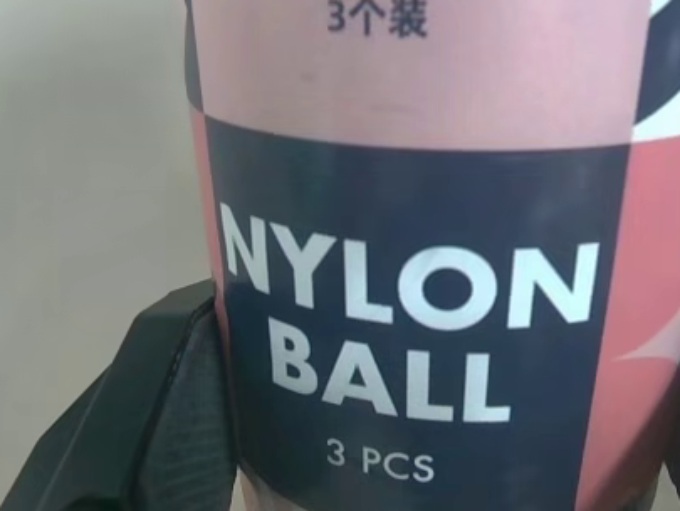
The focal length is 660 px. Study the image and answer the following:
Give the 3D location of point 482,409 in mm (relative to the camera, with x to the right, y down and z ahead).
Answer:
(13, 14, 61)

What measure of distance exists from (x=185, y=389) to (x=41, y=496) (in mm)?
17

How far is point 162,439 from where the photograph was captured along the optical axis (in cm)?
6.5

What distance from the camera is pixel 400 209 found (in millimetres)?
57

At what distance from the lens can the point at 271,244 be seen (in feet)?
0.21

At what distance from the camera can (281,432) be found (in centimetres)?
7.1

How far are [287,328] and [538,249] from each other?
0.03 metres

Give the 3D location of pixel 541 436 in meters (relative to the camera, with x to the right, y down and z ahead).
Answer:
(0.019, 0.017, 0.062)

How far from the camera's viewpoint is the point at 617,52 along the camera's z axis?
53 millimetres

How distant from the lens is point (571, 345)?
0.06m

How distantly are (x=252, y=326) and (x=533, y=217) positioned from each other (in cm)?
3.0

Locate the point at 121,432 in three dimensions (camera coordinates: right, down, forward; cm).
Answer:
(-2.0, 1.7, 6.3)

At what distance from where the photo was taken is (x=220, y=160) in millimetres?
66

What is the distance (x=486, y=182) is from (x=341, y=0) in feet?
0.06

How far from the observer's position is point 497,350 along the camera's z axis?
0.194 ft

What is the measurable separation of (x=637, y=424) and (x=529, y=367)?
17 mm

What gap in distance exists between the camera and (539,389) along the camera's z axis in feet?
0.20

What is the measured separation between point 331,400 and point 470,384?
0.01 meters
